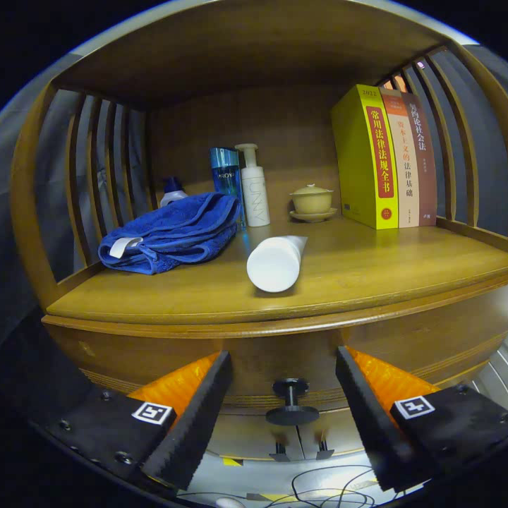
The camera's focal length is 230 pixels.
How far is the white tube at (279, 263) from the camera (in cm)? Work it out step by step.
True span: about 3.9 cm
Endpoints: (248, 256), (300, 268)
Apparent span = sqrt((300 - 248)^2 + (268 - 256)^2) = 53 px
Depth = focal length * true span / apparent span = 230 * 3.9 / 53 = 16.9 cm
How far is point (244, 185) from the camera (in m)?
0.423
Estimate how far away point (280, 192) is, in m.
0.476
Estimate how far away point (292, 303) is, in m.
0.165
